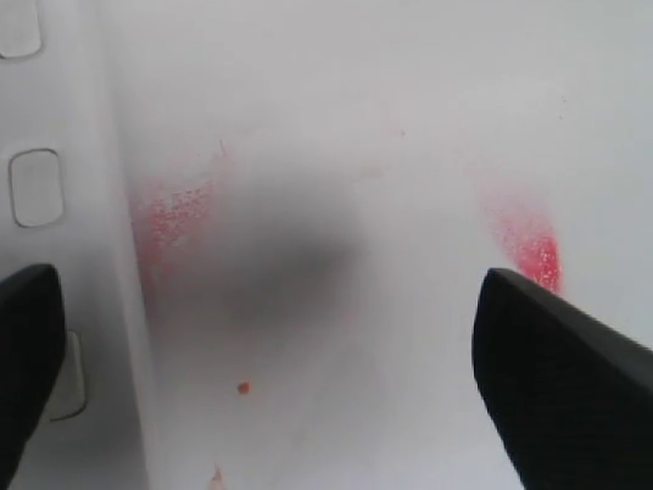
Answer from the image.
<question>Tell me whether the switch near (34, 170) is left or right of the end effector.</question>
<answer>left</answer>
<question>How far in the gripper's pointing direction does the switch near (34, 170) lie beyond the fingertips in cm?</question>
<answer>3.2</answer>
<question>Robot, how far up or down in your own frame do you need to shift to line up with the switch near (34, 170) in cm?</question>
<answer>up by 2.5</answer>
